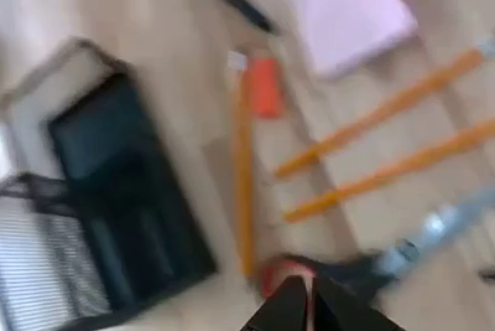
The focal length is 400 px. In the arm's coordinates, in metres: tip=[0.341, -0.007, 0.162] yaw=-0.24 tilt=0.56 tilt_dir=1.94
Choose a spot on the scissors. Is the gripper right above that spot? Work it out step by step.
Scissors: at (365, 273)
Where the gripper would land: (380, 279)
Offset right in the picture ≈ -0.009 m
Offset up in the picture ≈ 0.004 m
Picture right, in the arm's axes = (cos(yaw), sin(yaw)) = (cos(-0.24), sin(-0.24)) = (0.971, -0.238)
Picture up, in the arm's axes = (-sin(yaw), cos(yaw)) = (0.238, 0.971)
Move = offset right × picture right + offset up × picture up = -0.009 × (0.971, -0.238) + 0.004 × (0.238, 0.971) = (-0.008, 0.006) m
New position = tip + move = (0.341, -0.007) + (-0.008, 0.006) = (0.333, -0.001) m
Length of the move = √((-0.008)² + 0.006²) = 0.010 m
Lined up (within 0.02 m)? 0.010 < 0.02, so yes
